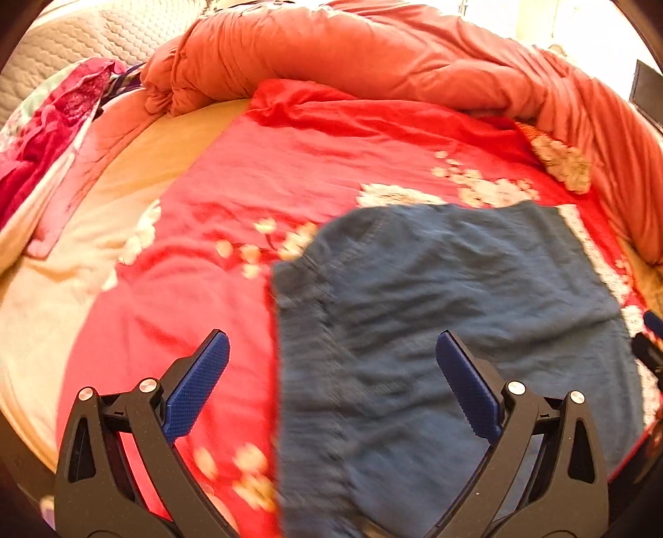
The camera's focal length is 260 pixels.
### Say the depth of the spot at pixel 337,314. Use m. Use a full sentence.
In camera coordinates, the spot at pixel 337,314 has a depth of 0.167 metres.

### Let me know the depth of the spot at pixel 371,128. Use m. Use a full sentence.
In this image, the depth of the spot at pixel 371,128 is roughly 0.380 metres.

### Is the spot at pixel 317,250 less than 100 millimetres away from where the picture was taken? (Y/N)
N.

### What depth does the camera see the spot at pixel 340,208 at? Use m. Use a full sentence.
The spot at pixel 340,208 lies at roughly 0.260 metres from the camera.

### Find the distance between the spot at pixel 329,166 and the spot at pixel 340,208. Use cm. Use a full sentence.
The actual distance between the spot at pixel 329,166 and the spot at pixel 340,208 is close to 8.2 centimetres.

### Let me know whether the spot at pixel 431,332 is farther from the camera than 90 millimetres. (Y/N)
Y.

